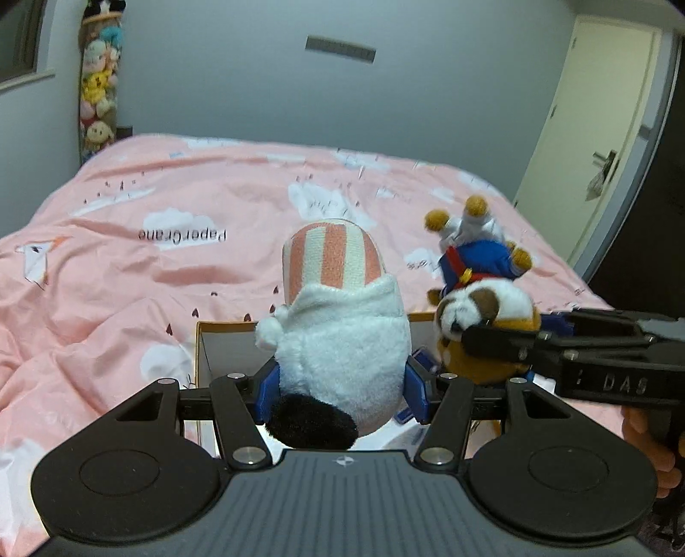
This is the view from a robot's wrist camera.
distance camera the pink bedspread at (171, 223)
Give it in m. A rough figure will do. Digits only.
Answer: 0.49
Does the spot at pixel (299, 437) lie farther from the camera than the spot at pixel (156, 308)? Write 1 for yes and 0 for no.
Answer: 0
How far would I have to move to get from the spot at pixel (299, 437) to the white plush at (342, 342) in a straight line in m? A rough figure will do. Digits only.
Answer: 0.04
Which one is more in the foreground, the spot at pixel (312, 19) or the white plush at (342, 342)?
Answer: white plush at (342, 342)
